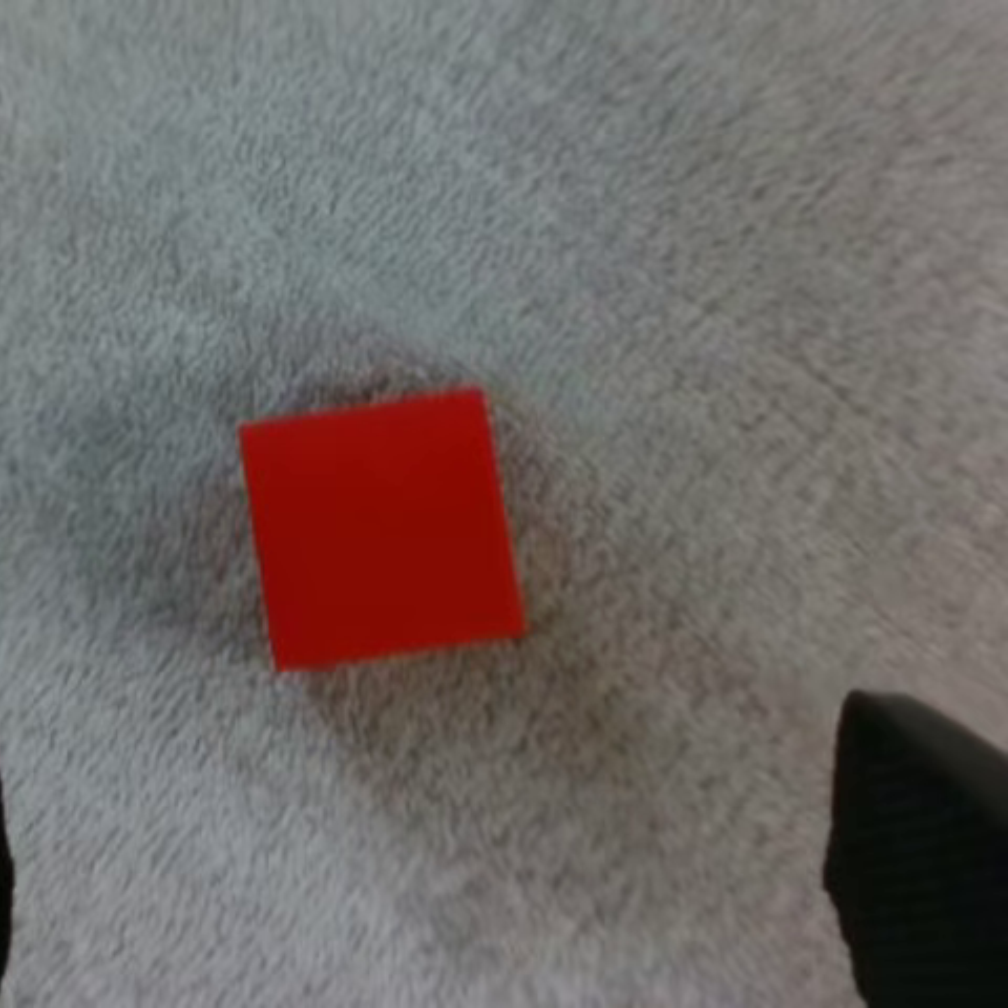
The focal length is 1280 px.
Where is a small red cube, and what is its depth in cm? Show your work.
Pixel: (381, 526)
Edge pixels: (256, 549), (503, 511)
Size in the image = √((503 - 256)² + (549 - 511)²) = 250 px
True size ≈ 3.9 cm
Distance = focal length · true size / size in the image = 1280 · 3.9 / 250 = 20.0 cm
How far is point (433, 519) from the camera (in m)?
0.20
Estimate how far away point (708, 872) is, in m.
0.23
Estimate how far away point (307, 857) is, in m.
0.23
